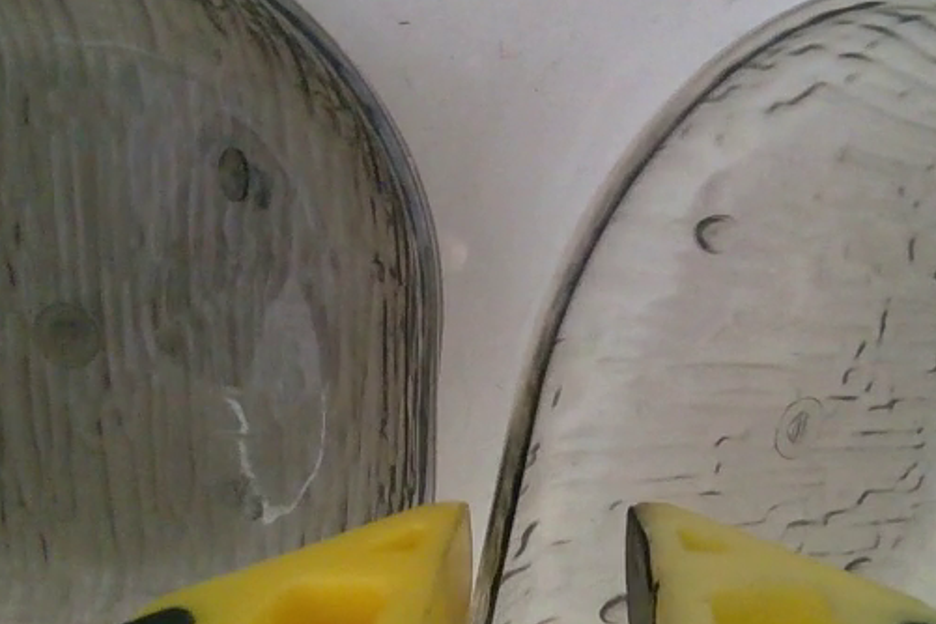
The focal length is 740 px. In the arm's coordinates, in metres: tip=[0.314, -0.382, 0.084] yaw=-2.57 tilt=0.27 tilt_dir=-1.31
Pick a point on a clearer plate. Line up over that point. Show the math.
Clearer plate: pixel (839, 331)
Spot straight below the gripper: (526, 379)
Gap right in the image ≈ 0.059 m
Gap up in the image ≈ 0.013 m
Image right, in the arm's axes = (cos(yaw), sin(yaw)) = (cos(-2.57), sin(-2.57)) = (-0.841, -0.541)
Image up, in the arm's axes = (-sin(yaw), cos(yaw)) = (0.541, -0.841)
Move = gap right · image right + gap up · image up = 0.059 · (-0.841, -0.541) + 0.013 · (0.541, -0.841) = (-0.043, -0.043) m
Goal = tip + move = (0.314, -0.382) + (-0.043, -0.043) = (0.271, -0.425) m
Distance to move = √((-0.043)² + (-0.043)²) = 0.061 m
Already lined up (within 0.02 m)? 0.061 ≥ 0.02, so no
